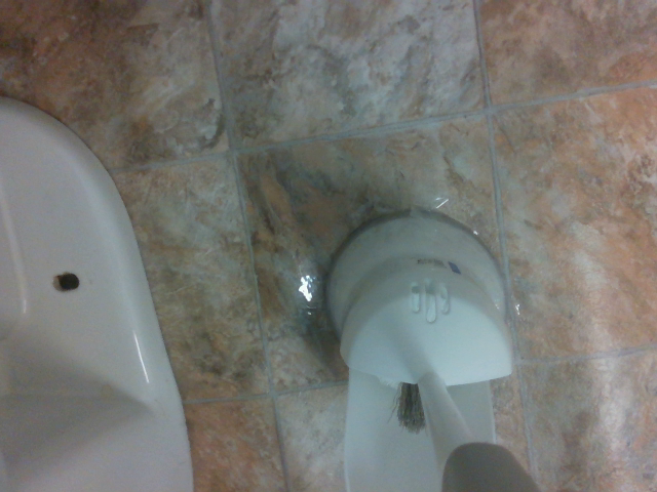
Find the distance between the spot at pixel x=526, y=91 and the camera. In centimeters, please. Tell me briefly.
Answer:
That's 46.1 centimetres.
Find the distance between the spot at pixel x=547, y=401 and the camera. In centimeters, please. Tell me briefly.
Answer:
That's 49.3 centimetres.
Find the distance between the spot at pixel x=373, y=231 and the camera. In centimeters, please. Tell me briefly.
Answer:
That's 47.3 centimetres.
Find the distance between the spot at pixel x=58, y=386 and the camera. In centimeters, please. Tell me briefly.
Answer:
That's 50.1 centimetres.
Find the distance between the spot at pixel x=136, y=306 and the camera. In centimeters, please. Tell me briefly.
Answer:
That's 49.6 centimetres.
